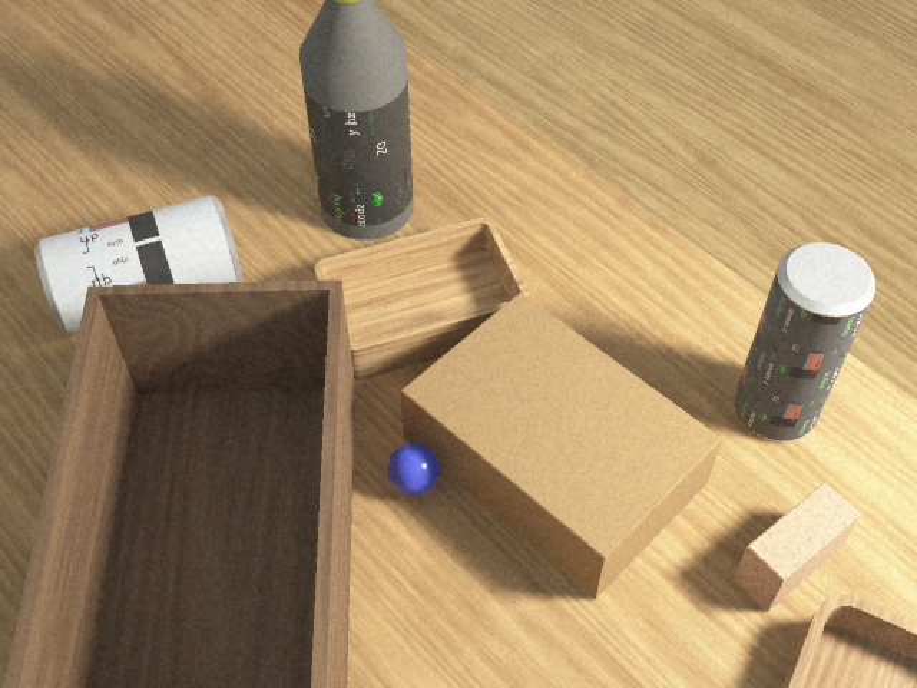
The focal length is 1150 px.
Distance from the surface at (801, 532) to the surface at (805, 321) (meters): 0.117
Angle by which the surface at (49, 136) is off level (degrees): 0
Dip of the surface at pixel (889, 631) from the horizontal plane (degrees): 89
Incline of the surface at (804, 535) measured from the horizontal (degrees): 0
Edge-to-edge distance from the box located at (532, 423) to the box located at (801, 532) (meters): 0.049
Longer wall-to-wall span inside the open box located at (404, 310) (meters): 0.118
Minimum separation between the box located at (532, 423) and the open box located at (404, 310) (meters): 0.005
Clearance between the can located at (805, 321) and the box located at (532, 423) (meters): 0.048
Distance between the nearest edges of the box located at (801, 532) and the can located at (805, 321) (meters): 0.050
